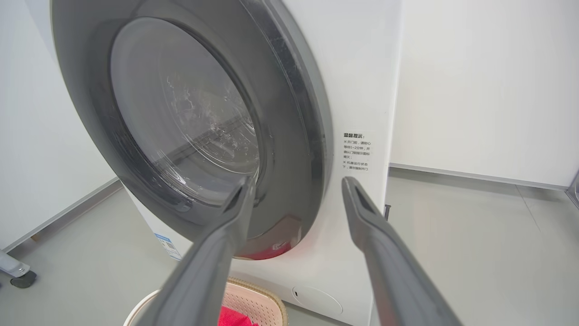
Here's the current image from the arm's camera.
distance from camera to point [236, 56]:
0.200 m
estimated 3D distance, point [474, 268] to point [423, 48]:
0.604 m
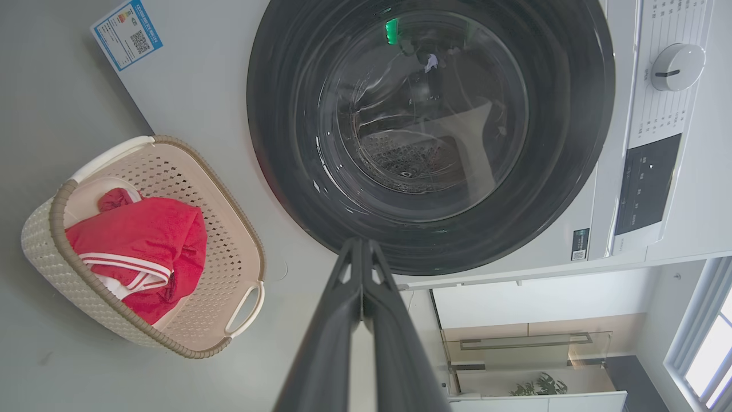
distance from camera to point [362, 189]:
0.460 m
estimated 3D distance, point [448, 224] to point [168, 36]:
0.467 m
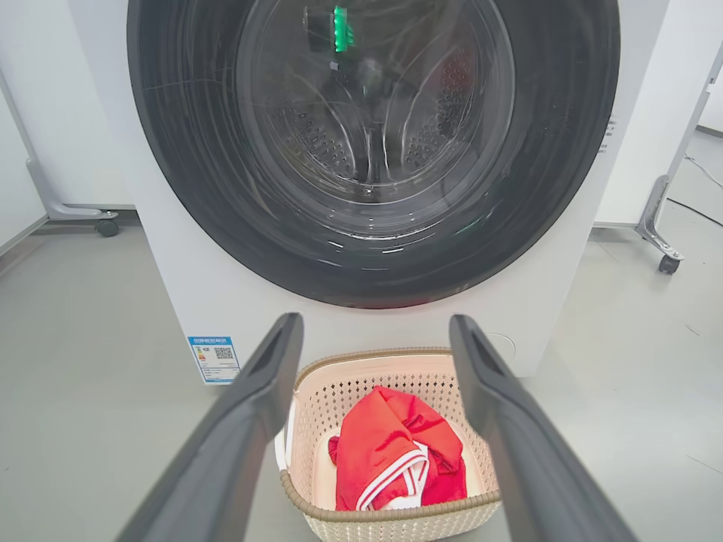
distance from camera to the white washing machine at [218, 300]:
0.528 m
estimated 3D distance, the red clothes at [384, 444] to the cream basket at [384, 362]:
0.118 m
